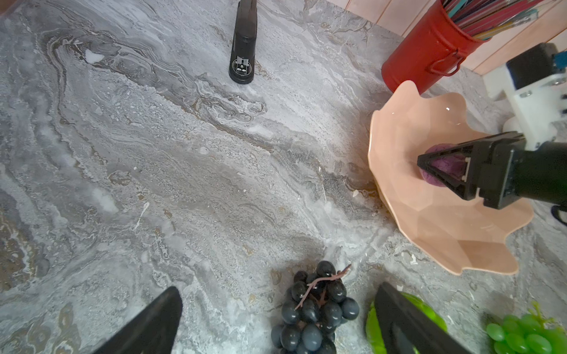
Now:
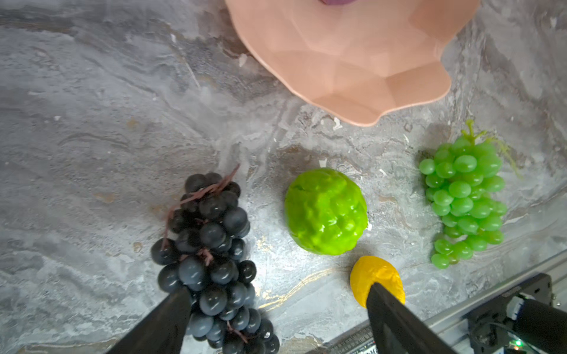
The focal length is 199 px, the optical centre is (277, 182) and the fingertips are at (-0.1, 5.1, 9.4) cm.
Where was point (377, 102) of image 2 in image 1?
[456, 257]
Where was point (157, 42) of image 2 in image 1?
[310, 168]
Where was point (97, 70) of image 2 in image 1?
[274, 173]
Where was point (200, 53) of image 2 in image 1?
[331, 181]
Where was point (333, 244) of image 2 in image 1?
out of view
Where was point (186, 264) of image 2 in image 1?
[310, 330]
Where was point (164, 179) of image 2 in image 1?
[286, 253]
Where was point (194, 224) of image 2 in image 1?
[313, 298]
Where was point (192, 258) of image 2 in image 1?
[314, 327]
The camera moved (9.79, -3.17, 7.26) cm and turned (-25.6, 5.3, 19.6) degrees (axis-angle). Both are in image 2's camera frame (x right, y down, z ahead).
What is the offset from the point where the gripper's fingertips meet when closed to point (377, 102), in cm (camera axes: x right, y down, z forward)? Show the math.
In image 1: (456, 257)
Lens distortion: small
With the camera's turn undone = (456, 257) rotated by (25.6, -5.3, -19.6) degrees = (424, 108)
Shift in x = 424 - 377 = 47 px
Pixels from centre = 424 - 277 = 147 px
Depth = (focal length * move right - pixels from centre * move ahead) / shift = (199 * 9.79 - 147 * 7.26) / 47 = (1948.21 - 1067.22) / 47 = 880.99 / 47 = 18.7 cm
Right of the camera: about 9.4 cm
Down from the camera: about -7.0 cm
Offset = (right, down, depth) - fingertips = (9.4, -7.0, 18.7) - (-0.1, 5.1, 9.4) = (9.5, -12.1, 9.3) cm
Is that point where the fingertips would close? no
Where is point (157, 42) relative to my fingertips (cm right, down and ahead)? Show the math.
In image 1: (310, 168)
Lens distortion: small
With the camera's turn undone = (310, 168) rotated by (25.6, -5.3, -19.6) degrees = (271, 62)
Shift in x = 271 - 157 = 114 px
Pixels from centre = 271 - 277 = -6 px
Depth = (focal length * move right - pixels from centre * move ahead) / shift = (199 * 9.79 - (-6) * 7.26) / 114 = (1948.21 - (-43.56)) / 114 = 1991.77 / 114 = 17.5 cm
Right of the camera: about -10.6 cm
Down from the camera: about -11.5 cm
Offset = (right, down, depth) - fingertips = (-10.6, -11.5, 17.5) - (-0.1, 5.1, 9.4) = (-10.5, -16.6, 8.1) cm
Is that point where the fingertips would close? no
